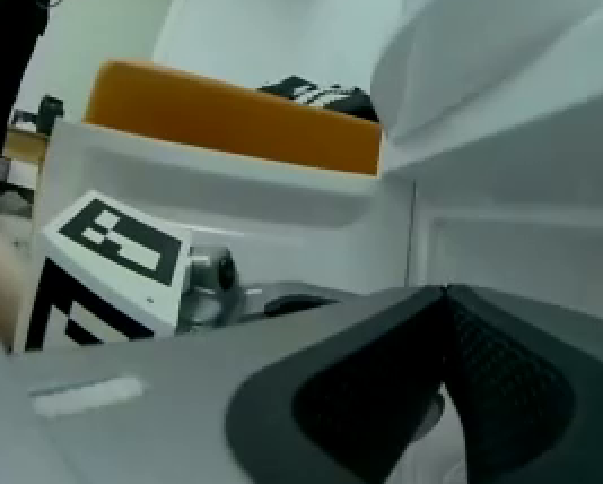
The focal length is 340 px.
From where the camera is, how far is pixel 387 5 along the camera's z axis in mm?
1095

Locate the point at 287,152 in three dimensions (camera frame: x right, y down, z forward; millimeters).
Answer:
(-28, -150, 603)

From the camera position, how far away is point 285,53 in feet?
8.824

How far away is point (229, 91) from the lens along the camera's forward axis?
0.575 metres

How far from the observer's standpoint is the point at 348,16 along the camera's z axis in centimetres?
149.8

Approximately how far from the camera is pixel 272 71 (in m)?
2.688

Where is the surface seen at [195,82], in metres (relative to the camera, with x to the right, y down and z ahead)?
(-0.194, -0.251, 0.566)

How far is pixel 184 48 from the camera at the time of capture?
256.9cm

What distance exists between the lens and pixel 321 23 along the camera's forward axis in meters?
1.966

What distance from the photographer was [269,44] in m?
2.662

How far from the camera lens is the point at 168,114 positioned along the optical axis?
59.0 centimetres
